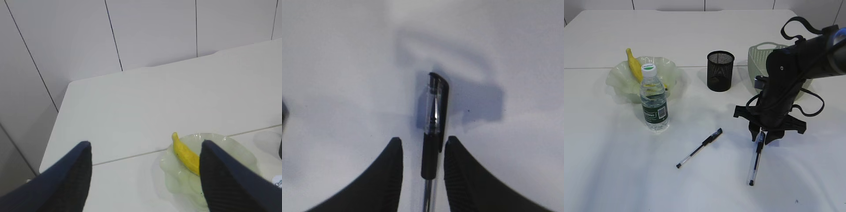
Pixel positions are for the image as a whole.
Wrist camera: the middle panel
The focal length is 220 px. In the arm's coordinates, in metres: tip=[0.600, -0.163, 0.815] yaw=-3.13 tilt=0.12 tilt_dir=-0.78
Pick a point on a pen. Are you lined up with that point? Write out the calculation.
Pen: pixel (433, 128)
Going straight down, the gripper lands at: (423, 129)
Gap right in the image ≈ 0.006 m
Gap up in the image ≈ 0.002 m
Image right, in the arm's axes = (cos(yaw), sin(yaw)) = (cos(-3.13), sin(-3.13)) = (-1.000, -0.012)
Image up, in the arm's axes = (-sin(yaw), cos(yaw)) = (0.012, -1.000)
Move = gap right × image right + gap up × image up = 0.006 × (-1.000, -0.012) + 0.002 × (0.012, -1.000) = (-0.006, -0.002) m
Goal = tip + move = (0.600, -0.163) + (-0.006, -0.002) = (0.594, -0.165) m
Distance to move = √((-0.006)² + (-0.002)²) = 0.006 m
Lined up (within 0.02 m)? 0.006 < 0.02, so yes
